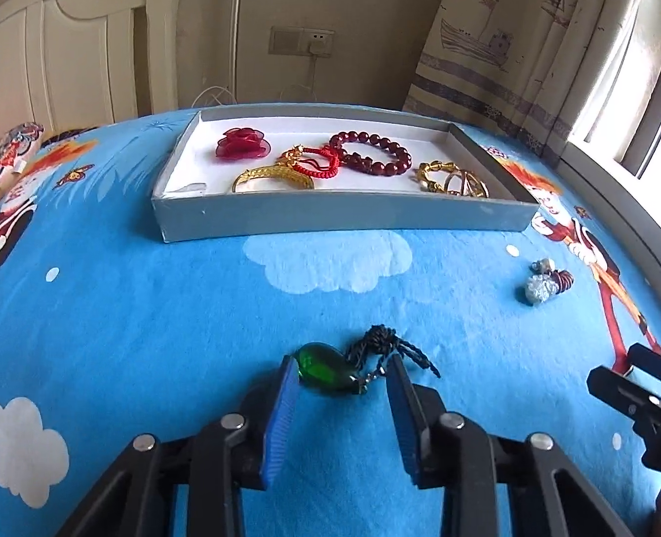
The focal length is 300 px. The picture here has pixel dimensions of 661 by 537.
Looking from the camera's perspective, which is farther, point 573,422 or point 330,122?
point 330,122

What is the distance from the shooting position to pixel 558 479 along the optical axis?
0.045 metres

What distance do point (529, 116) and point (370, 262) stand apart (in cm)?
52.0

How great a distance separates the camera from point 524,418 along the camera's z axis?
4.69 inches

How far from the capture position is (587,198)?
1.136 feet

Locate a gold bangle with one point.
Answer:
(273, 171)

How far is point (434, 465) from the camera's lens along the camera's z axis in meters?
0.061

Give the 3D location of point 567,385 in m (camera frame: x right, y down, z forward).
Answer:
(0.144, 0.069, 0.133)

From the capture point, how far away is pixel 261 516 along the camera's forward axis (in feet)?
0.274

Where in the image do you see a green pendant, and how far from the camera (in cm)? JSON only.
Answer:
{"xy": [326, 371], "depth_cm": 12.4}

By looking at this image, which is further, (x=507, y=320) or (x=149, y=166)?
(x=149, y=166)

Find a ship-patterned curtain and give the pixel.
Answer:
(516, 48)

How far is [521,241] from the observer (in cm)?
22.4

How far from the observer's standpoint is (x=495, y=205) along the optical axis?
20.0cm

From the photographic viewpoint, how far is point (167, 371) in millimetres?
118

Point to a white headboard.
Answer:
(48, 64)

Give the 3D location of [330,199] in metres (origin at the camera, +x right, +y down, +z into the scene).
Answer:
(0.000, -0.040, 0.173)

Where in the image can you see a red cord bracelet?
[317, 160]

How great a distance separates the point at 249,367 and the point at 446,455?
0.299 ft

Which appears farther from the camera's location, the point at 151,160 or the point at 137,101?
the point at 137,101

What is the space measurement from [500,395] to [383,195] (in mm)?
131

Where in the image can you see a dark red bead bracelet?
[371,152]

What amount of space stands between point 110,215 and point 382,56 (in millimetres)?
863
